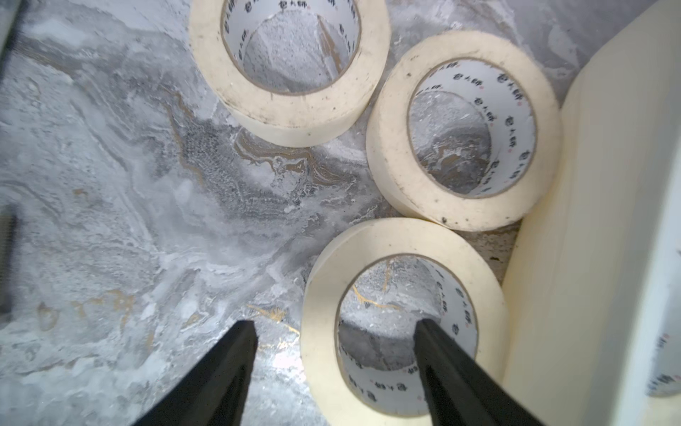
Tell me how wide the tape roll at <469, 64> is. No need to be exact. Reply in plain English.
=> About 11 cm.
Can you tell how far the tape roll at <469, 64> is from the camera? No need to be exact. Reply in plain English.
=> Estimated at 15 cm.
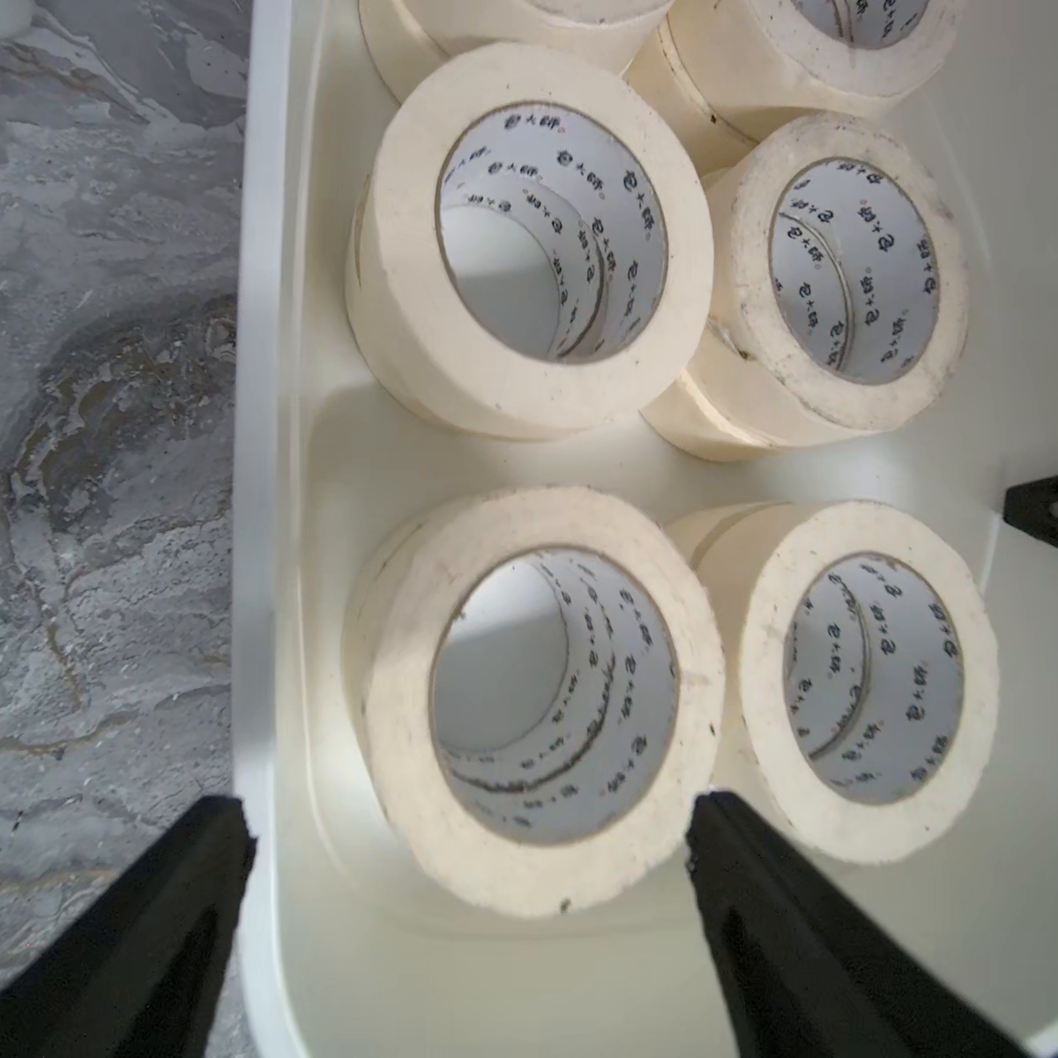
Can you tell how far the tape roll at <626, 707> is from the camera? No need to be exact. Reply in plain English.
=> Estimated at 18 cm.
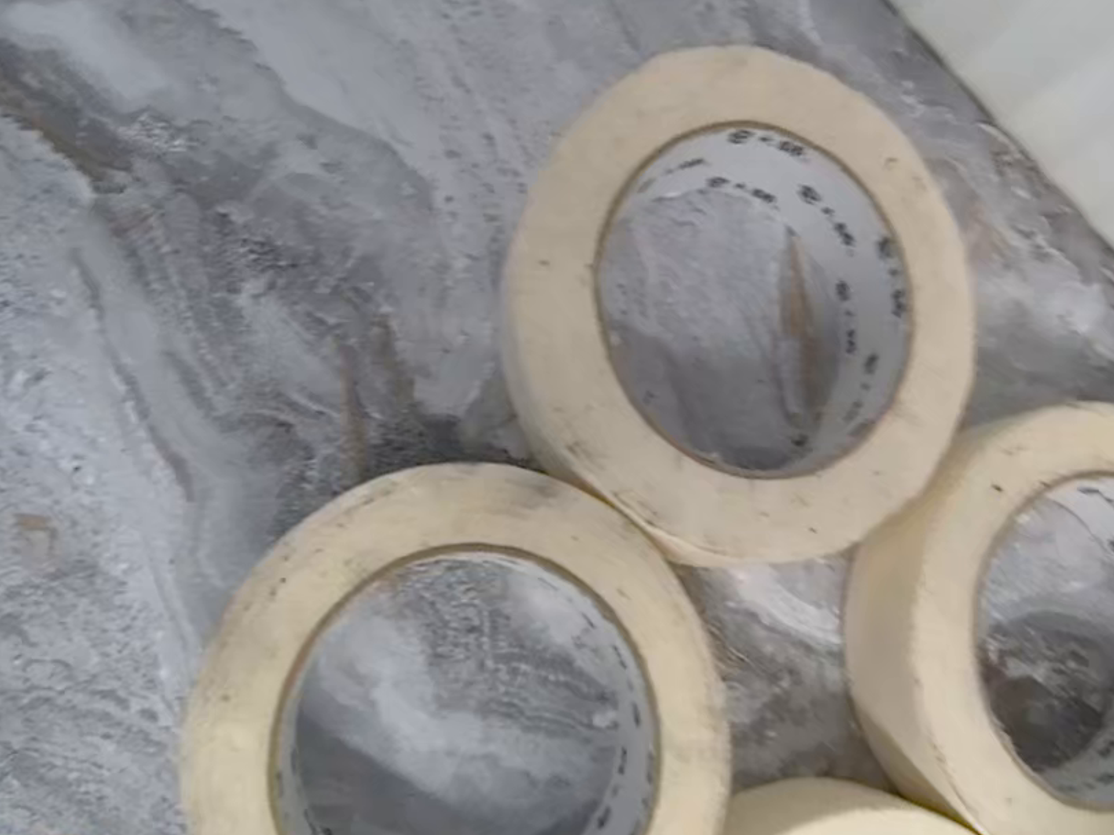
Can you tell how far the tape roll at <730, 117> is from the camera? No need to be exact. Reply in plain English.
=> Estimated at 22 cm.
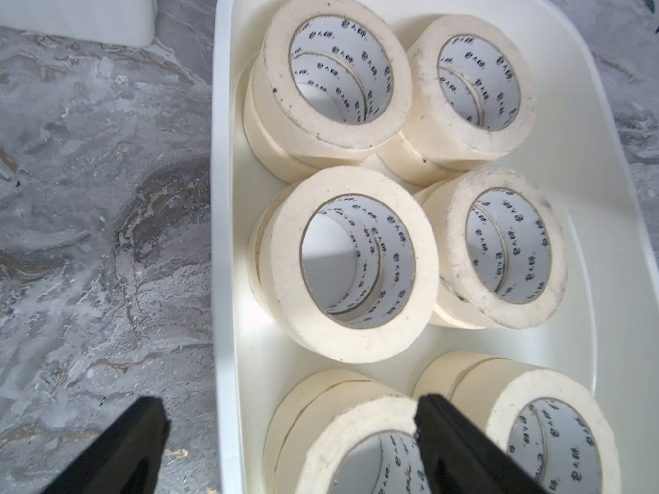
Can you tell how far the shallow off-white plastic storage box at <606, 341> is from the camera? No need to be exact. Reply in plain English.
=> Estimated at 28 cm.
